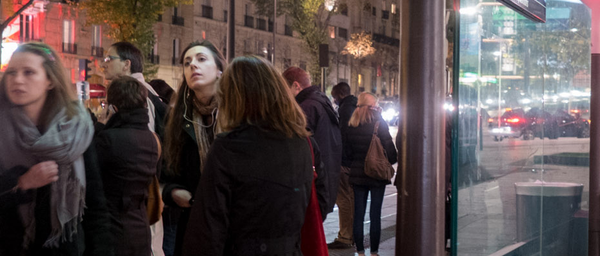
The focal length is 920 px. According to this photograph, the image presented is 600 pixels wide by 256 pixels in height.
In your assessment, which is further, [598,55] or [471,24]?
[598,55]

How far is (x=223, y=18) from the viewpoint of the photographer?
59.9 metres

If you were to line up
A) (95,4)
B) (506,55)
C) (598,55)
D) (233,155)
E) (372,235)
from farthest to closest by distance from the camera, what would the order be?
(95,4) > (372,235) > (598,55) > (506,55) > (233,155)

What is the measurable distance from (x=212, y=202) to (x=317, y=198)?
1532 mm

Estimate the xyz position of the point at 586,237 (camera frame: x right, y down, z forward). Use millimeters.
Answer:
(2227, 856, 7058)

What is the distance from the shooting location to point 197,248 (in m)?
3.45

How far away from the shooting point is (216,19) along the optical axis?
5901 cm

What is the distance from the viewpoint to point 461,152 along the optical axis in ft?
12.9

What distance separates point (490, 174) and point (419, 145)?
113 cm

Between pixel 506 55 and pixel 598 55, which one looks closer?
pixel 506 55

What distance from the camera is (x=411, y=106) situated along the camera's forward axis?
11.7ft

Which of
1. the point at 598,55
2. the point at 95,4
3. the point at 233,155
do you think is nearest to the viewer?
the point at 233,155

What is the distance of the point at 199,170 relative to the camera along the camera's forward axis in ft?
16.7

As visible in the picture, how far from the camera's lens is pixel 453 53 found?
3.74 m

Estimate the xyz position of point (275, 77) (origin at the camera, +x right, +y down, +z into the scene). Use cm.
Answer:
(-10, -20, 373)

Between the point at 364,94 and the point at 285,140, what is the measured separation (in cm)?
620

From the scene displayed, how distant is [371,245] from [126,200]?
4715mm

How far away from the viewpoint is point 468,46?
399 cm

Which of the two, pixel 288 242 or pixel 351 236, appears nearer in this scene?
pixel 288 242

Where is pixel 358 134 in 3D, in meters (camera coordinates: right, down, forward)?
(0.60, 0.06, 9.48)

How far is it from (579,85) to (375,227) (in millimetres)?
2964

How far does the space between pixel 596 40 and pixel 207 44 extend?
139 inches

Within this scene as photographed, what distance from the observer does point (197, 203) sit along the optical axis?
11.5 feet
